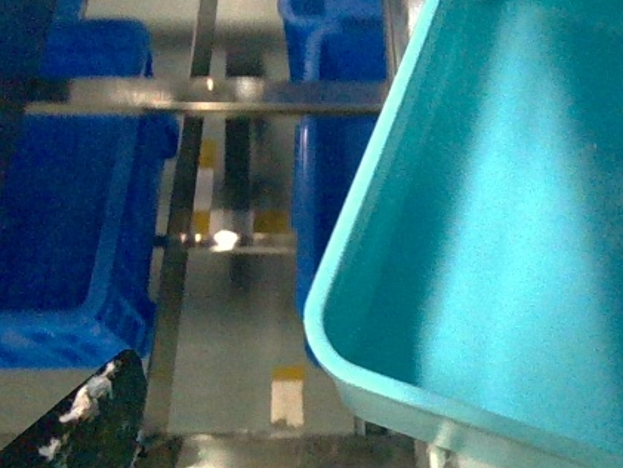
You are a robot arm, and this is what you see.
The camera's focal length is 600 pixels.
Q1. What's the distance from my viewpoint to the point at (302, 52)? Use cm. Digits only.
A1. 61.2

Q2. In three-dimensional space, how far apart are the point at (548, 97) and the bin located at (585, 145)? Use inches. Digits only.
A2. 1.2

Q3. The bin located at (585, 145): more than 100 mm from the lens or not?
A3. Yes

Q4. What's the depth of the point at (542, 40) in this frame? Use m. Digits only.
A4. 0.298

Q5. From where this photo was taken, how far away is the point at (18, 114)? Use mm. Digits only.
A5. 318

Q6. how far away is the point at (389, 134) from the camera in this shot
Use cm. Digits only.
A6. 16.2

